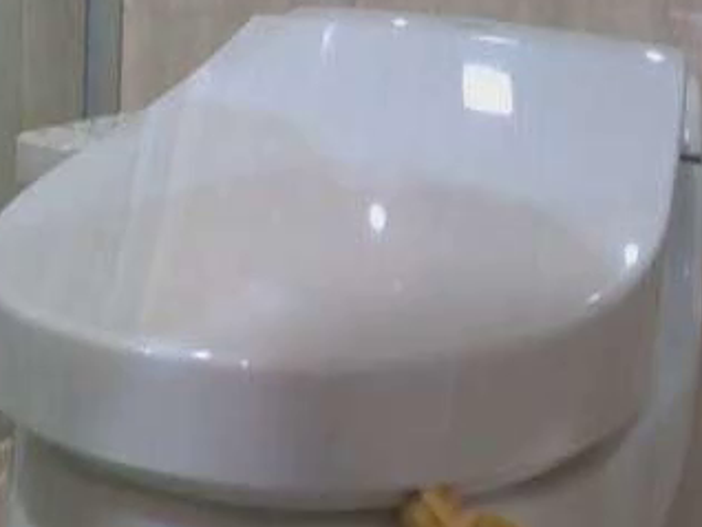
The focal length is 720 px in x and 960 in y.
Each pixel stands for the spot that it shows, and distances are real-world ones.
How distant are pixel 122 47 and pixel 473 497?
3.032ft

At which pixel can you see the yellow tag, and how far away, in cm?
[462, 525], 24.7 cm

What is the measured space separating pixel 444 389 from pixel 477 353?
0.055ft

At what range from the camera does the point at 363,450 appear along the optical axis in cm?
24.3

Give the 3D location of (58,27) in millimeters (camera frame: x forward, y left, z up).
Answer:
(1031, 395, 237)

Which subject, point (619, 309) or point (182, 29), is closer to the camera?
point (619, 309)

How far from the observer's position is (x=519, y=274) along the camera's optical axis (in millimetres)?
305

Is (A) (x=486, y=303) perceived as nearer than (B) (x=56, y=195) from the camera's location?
Yes

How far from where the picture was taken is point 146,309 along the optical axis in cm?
26.5

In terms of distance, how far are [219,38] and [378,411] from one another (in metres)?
0.84

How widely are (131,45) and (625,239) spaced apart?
0.87 metres

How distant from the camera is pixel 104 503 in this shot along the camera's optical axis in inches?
10.75

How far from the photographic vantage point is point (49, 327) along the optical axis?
0.26 metres

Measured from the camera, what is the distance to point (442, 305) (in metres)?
0.28

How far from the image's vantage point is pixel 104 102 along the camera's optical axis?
1.06 metres

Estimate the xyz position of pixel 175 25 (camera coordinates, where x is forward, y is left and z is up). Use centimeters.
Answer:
(103.7, 23.9, 24.3)

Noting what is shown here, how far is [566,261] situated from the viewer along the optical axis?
0.32m

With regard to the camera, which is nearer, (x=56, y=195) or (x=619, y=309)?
(x=619, y=309)
